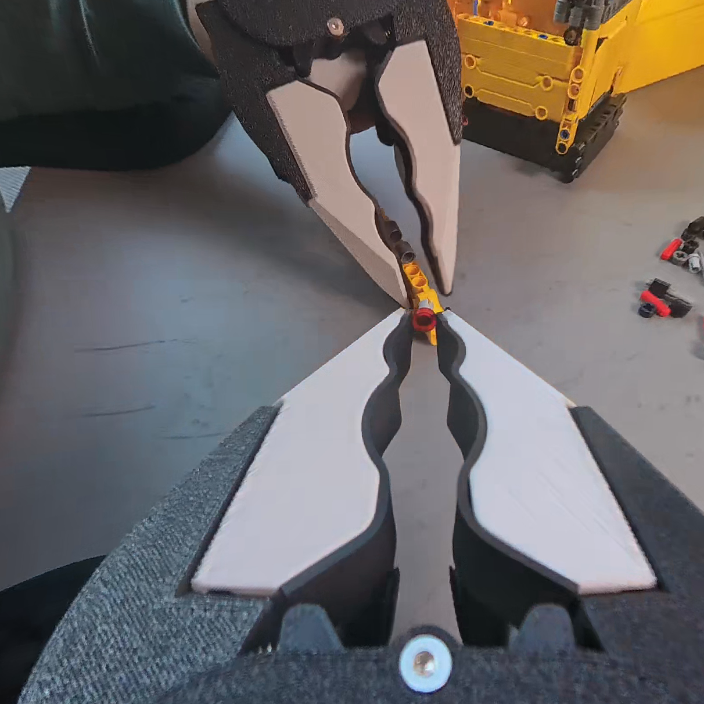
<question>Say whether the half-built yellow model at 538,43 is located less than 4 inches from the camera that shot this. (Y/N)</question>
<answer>N</answer>
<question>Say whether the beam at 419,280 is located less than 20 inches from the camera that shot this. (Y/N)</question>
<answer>Y</answer>
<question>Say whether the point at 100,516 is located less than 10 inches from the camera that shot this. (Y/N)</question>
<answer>Y</answer>
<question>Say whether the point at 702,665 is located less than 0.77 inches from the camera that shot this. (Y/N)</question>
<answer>N</answer>
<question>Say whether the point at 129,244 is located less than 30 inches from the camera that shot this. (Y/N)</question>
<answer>Y</answer>
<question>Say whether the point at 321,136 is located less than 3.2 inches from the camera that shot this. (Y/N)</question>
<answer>N</answer>
